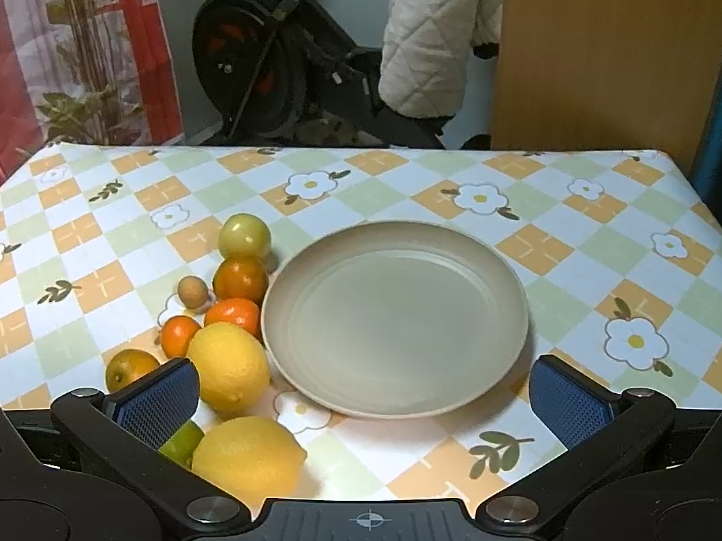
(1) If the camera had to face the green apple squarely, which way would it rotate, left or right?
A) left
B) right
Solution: A
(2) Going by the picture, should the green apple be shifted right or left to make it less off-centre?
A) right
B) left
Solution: A
